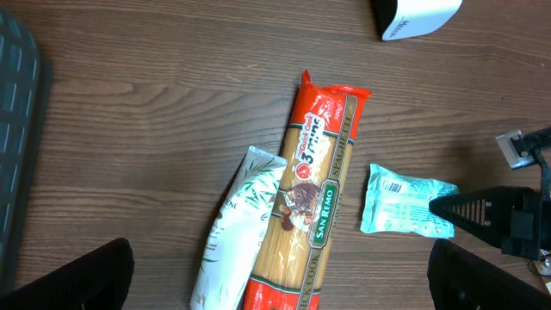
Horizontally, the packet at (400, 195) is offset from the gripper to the right.
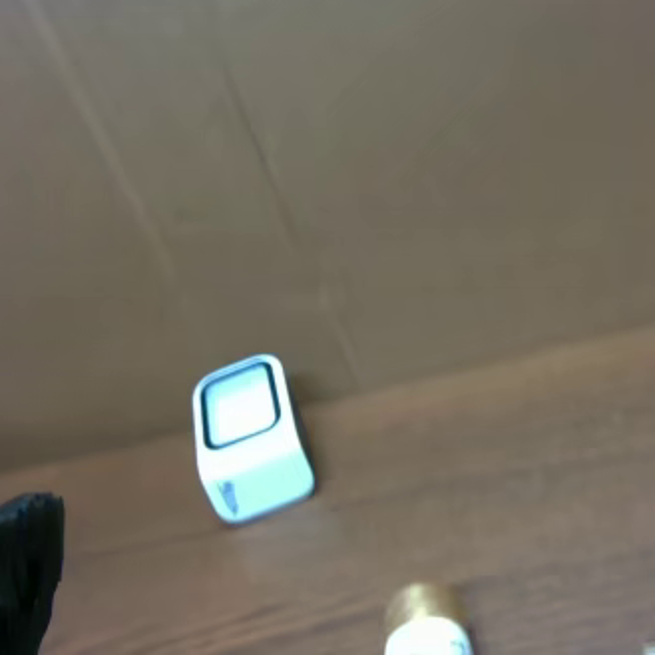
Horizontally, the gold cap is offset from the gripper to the right.
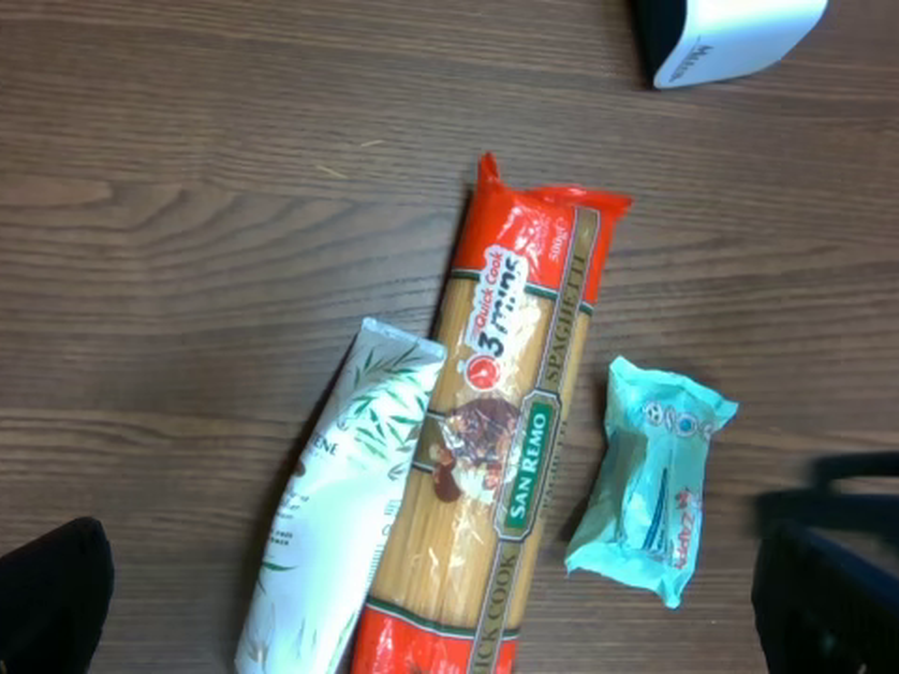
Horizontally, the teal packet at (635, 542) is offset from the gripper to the right.
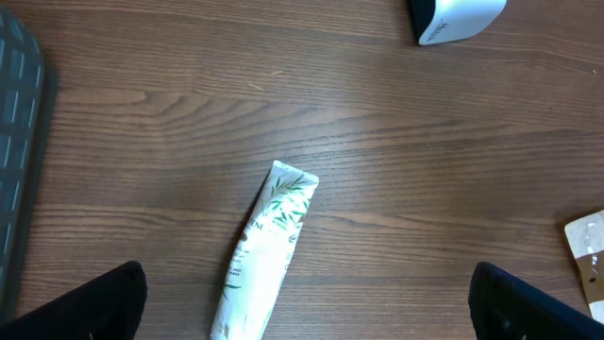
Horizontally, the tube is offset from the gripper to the left.
